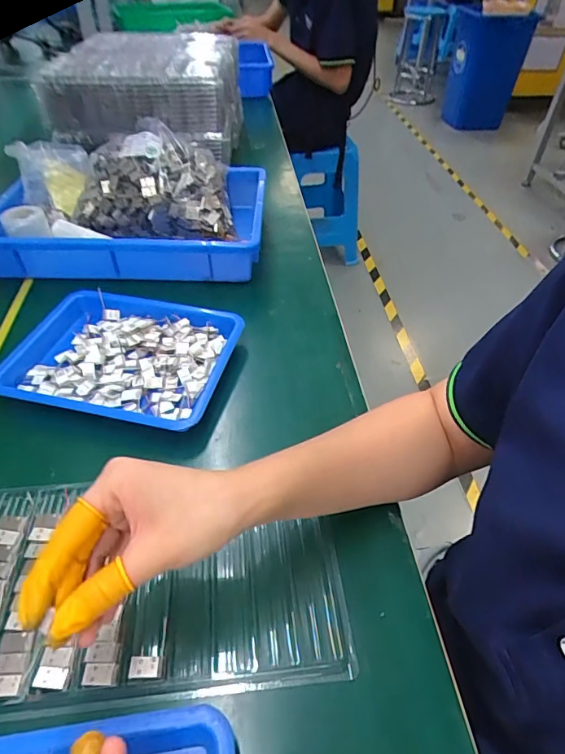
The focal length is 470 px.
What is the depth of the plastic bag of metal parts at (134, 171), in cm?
67.9
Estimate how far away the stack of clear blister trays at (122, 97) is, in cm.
87.5
